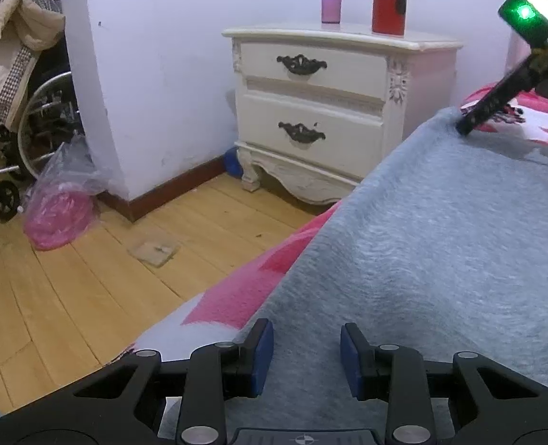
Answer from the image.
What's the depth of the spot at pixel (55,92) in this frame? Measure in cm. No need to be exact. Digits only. 110
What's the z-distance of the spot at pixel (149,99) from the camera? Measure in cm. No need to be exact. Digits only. 104
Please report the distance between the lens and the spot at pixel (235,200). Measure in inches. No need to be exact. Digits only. 48
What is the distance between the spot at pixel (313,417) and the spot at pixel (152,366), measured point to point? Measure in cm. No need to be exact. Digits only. 7
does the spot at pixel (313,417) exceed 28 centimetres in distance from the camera No.
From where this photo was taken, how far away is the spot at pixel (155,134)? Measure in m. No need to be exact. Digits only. 1.10
